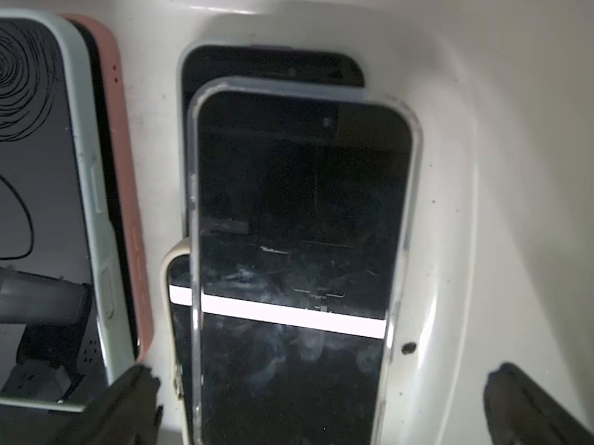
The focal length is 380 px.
[INFO] the pink-cased phone at pixel x=100, y=33 offset from fingertips: 0.088 m left, then 0.067 m up, then 0.089 m forward
